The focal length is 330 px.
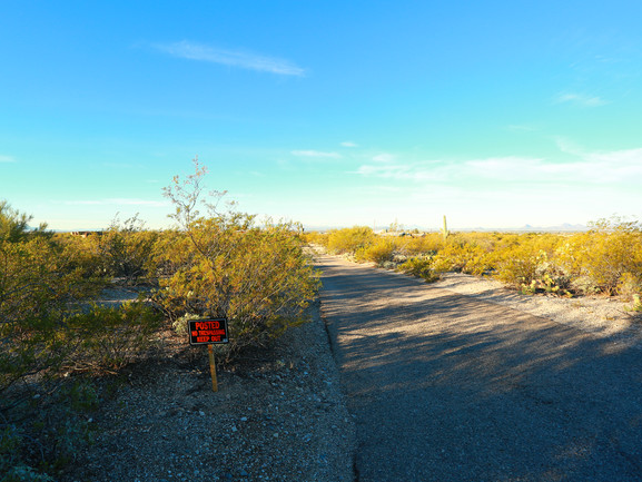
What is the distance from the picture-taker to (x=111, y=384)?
413cm

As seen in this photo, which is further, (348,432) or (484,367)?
(484,367)

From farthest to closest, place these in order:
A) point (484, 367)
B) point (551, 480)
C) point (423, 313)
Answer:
point (423, 313)
point (484, 367)
point (551, 480)

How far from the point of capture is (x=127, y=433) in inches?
140

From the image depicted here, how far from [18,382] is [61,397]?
1.86 metres

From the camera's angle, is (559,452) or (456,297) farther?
(456,297)

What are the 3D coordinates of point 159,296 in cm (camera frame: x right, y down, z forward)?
(-333, 116, 662)

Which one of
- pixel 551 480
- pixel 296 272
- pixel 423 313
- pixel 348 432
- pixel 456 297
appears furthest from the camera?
pixel 456 297

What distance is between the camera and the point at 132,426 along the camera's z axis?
145 inches

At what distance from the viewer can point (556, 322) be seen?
27.5ft

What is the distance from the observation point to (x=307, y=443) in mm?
3750

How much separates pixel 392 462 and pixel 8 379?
4003mm

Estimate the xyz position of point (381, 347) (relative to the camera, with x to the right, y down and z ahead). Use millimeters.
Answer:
(1243, 2246, 6936)

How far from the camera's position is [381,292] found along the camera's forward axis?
44.1 ft

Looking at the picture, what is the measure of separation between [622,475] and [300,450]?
303 cm

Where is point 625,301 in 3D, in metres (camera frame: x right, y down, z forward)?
(8.51, 1.70, 9.58)

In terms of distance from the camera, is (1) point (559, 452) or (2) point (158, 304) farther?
(2) point (158, 304)

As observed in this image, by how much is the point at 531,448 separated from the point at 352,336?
176 inches

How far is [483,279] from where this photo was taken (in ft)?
51.2

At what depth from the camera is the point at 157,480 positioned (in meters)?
2.95

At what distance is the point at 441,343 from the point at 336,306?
14.1ft

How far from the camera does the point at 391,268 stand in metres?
22.2

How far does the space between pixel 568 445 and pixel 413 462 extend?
1678mm
